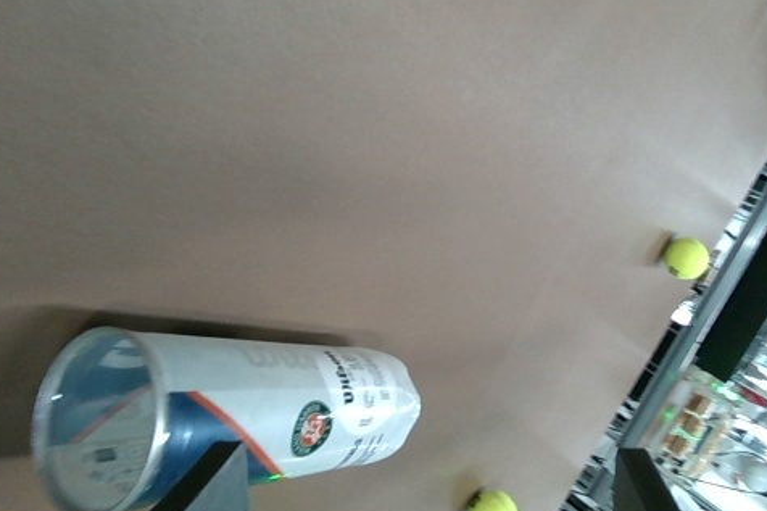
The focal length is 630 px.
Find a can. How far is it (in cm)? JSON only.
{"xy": [258, 398], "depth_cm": 28.8}
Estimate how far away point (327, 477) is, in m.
0.508
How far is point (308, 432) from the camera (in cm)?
31.8
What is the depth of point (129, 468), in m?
0.254
